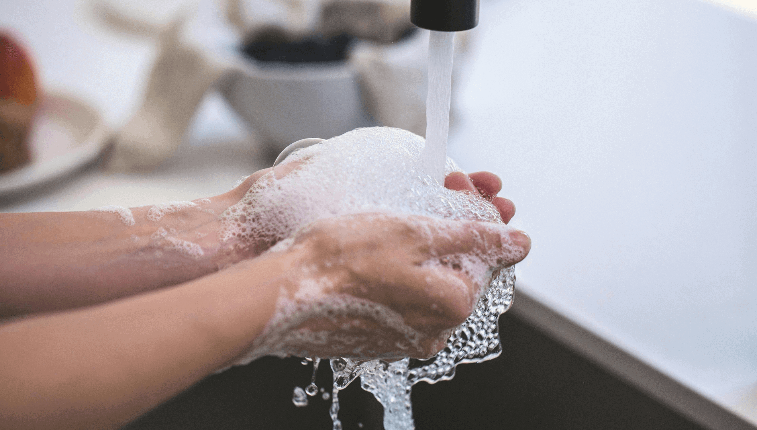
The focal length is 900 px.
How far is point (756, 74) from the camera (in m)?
0.962
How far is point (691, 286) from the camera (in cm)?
80.8
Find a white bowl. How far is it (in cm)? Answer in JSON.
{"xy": [296, 99], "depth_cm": 84.2}
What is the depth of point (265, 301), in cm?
48.1
